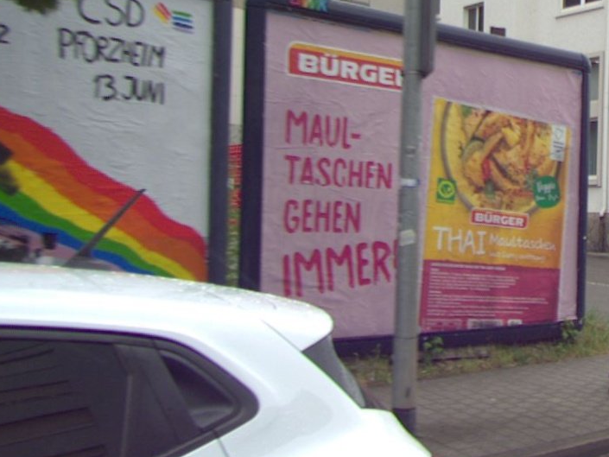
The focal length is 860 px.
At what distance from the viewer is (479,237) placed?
7982 mm

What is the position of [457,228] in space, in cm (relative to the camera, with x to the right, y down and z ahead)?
(141, 0, 785)

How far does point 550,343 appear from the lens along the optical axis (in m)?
8.45

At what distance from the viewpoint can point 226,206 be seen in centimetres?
671

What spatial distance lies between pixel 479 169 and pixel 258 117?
2296 mm

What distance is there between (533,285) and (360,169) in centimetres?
227

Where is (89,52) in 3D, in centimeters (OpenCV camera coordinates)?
(-141, -116, 634)

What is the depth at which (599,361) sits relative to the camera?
786cm

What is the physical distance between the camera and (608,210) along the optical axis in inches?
986

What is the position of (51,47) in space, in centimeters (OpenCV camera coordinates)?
(-161, -115, 622)

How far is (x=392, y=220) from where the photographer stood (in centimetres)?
753

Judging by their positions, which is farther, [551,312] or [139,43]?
[551,312]

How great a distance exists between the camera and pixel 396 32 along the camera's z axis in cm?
742

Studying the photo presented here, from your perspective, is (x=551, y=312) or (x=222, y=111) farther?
(x=551, y=312)

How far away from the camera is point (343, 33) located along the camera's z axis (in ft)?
23.8

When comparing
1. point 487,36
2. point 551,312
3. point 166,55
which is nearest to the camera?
point 166,55

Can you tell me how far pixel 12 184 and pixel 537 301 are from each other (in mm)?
4806

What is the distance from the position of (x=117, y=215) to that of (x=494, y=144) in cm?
350

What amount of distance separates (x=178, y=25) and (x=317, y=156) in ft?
4.67

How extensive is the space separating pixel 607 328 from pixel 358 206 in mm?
3578

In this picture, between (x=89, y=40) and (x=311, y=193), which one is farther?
(x=311, y=193)

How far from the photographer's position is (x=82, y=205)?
20.8 feet

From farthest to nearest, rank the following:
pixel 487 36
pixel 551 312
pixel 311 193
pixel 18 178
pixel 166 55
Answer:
pixel 551 312, pixel 487 36, pixel 311 193, pixel 166 55, pixel 18 178
